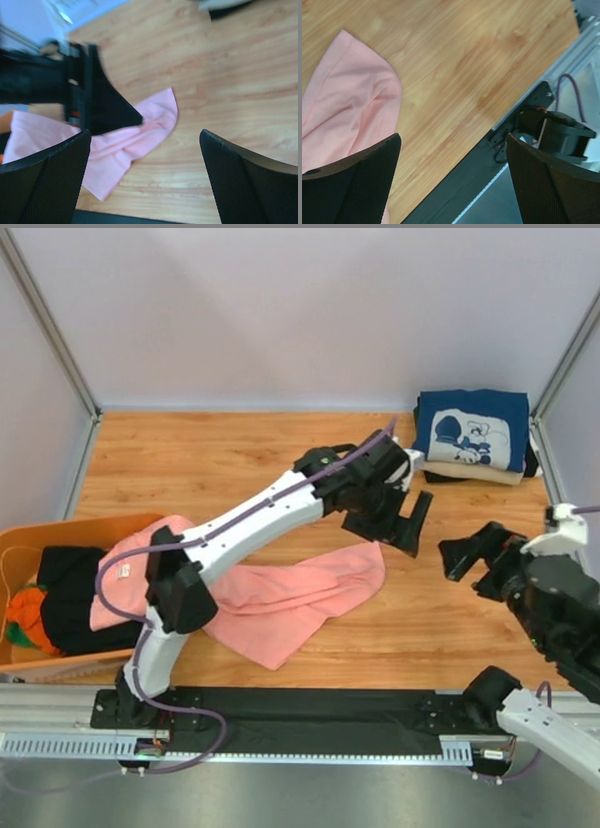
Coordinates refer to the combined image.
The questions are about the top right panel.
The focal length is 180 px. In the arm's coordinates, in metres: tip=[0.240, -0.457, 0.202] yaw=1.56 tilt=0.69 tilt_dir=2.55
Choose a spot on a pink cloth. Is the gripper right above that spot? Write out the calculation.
Pink cloth: at (349, 103)
Spot straight below the gripper: (408, 96)
Gap right in the image ≈ -0.090 m
Gap up in the image ≈ -0.004 m
Image right, in the arm's axes = (cos(yaw), sin(yaw)) = (cos(1.56), sin(1.56)) = (0.011, 1.000)
Image up, in the arm's axes = (-sin(yaw), cos(yaw)) = (-1.000, 0.011)
Move = gap right * image right + gap up * image up = -0.090 * (0.011, 1.000) + (-0.004) * (-1.000, 0.011) = (0.003, -0.090) m
Target = tip + move = (0.240, -0.457) + (0.003, -0.090) = (0.243, -0.547) m
Length of the move = sqrt(0.003^2 + (-0.090)^2) = 0.090 m
Lined up (within 0.02 m)? 0.090 >= 0.02, so no
